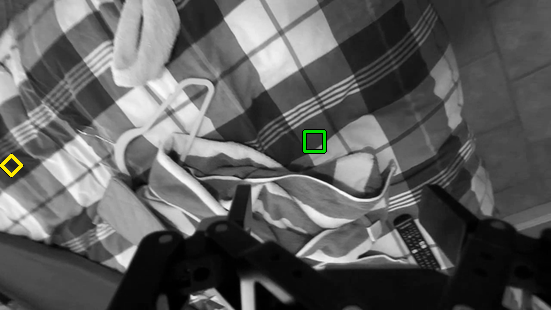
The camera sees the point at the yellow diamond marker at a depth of 29 inches.
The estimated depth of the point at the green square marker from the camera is 26 inches.
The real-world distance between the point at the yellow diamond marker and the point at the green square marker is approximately 28 inches.
